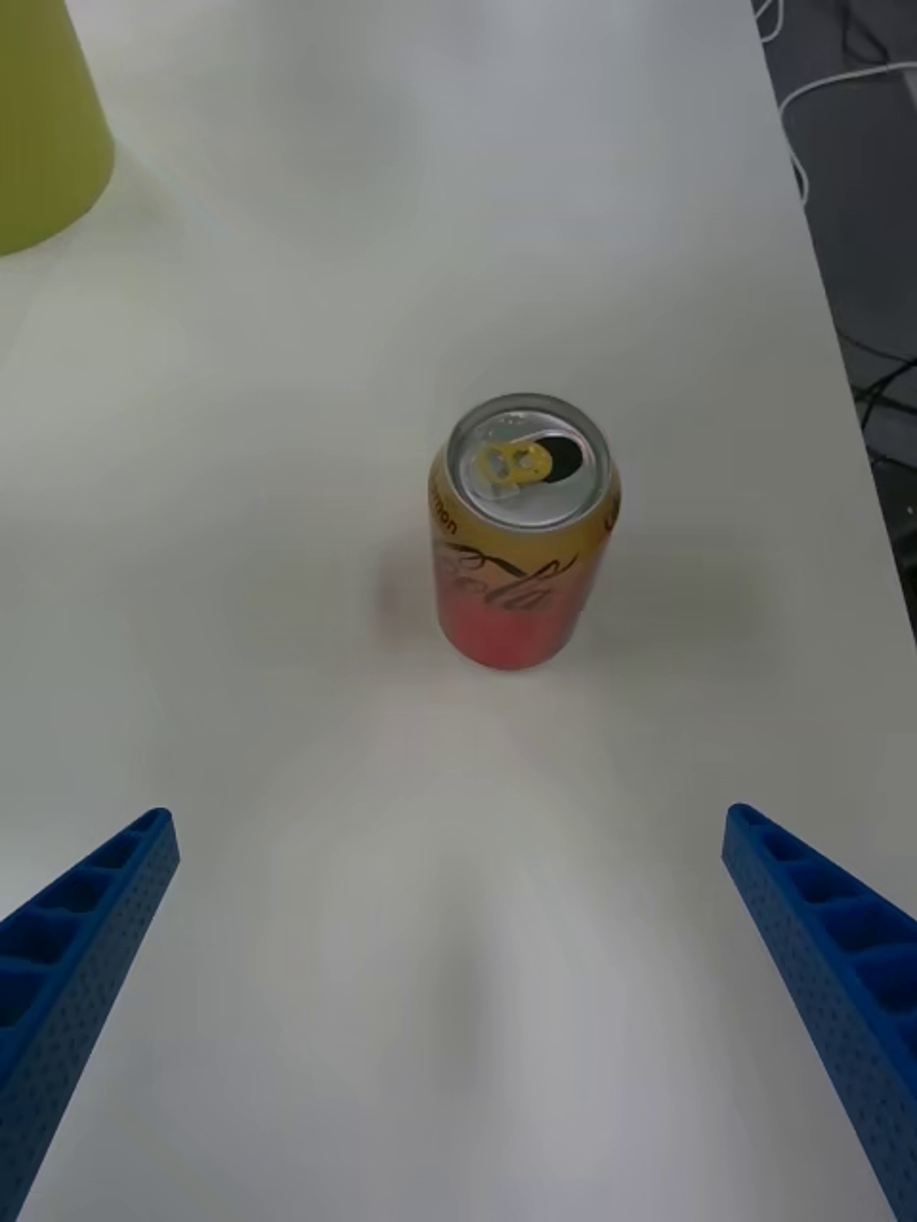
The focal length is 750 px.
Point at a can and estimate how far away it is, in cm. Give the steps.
Location: (520, 516)
Opposite edges: (428, 496), (599, 562)
Span in pixels = sqrt((599 - 428)**2 + (562 - 496)**2) = 183 px
Real span ~ 6.4 cm
Depth = focal length * real span / span in pixels = 750 * 6.4 / 183 = 26.2 cm
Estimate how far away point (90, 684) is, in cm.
34.5
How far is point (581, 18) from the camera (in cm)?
54.2
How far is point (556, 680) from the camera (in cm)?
34.5
